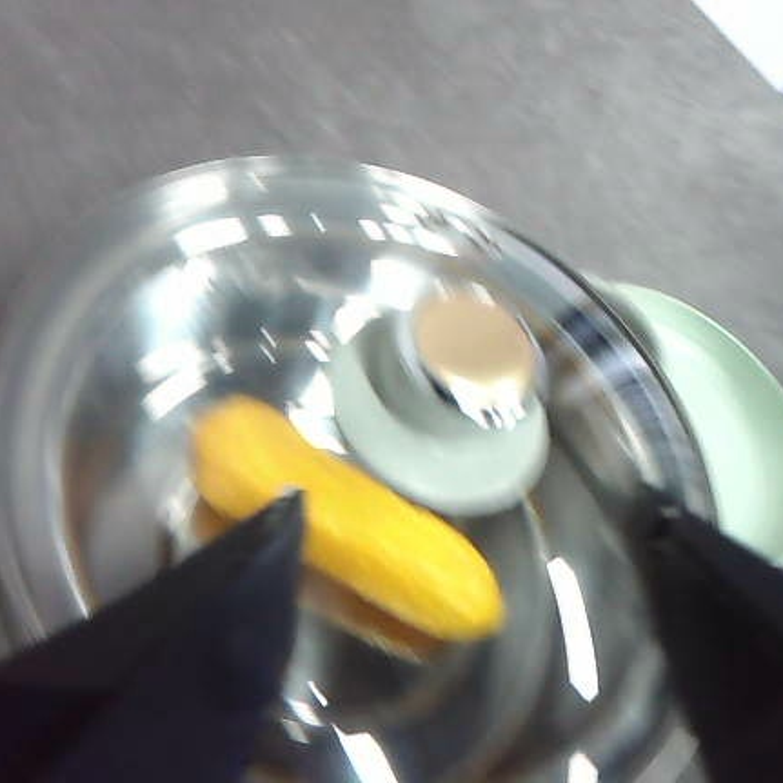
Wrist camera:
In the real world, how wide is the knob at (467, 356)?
The real width of the knob at (467, 356) is roughly 4.1 centimetres.
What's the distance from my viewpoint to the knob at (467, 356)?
From the lens, the knob at (467, 356) is about 23.0 centimetres away.
